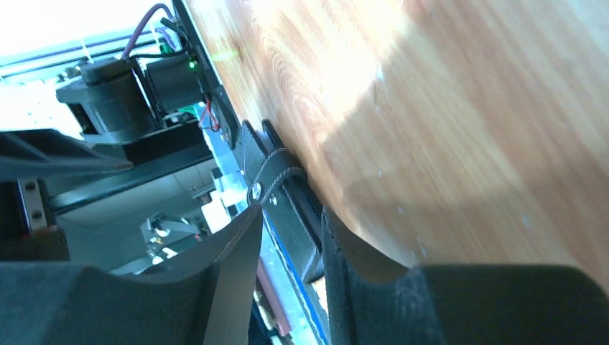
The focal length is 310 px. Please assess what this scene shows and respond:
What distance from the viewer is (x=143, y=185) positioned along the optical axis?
4.267m

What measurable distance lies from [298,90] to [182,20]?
11.98 inches

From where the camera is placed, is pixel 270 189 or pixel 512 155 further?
pixel 270 189

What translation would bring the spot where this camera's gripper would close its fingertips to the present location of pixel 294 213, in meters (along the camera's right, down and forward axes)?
(0.002, 0.005, 0.030)

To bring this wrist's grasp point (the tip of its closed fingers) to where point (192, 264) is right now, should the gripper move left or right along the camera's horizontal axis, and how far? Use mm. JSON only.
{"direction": "left", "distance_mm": 22}

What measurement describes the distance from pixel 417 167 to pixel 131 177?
15.455 feet

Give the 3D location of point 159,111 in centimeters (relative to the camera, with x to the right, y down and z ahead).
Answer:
(-17.4, -7.2, 37.5)

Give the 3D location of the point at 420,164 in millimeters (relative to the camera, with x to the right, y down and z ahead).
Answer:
(35, -2, 90)

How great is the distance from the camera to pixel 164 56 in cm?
36.2

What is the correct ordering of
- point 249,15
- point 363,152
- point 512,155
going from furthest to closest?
1. point 249,15
2. point 363,152
3. point 512,155

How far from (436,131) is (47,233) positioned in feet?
0.824

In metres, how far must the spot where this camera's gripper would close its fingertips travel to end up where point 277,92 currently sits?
0.074

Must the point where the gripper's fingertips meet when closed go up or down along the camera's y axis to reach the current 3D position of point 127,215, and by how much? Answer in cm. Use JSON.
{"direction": "down", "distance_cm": 60.9}

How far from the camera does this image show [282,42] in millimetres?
149

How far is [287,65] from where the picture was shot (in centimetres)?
15.3

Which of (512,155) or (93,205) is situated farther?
(93,205)

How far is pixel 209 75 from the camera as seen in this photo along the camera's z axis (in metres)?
0.359

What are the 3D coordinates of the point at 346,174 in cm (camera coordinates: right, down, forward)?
(2.0, 0.2, 13.8)

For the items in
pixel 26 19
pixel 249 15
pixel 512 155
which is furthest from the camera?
pixel 26 19

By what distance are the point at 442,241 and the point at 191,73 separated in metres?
0.355

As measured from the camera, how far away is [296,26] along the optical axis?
130mm

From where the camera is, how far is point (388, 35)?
8.2 centimetres

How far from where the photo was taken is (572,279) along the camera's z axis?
0.033m

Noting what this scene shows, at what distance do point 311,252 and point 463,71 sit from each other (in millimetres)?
131

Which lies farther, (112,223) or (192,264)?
(112,223)

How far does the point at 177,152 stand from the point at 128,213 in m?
1.080

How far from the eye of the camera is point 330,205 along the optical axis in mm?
171
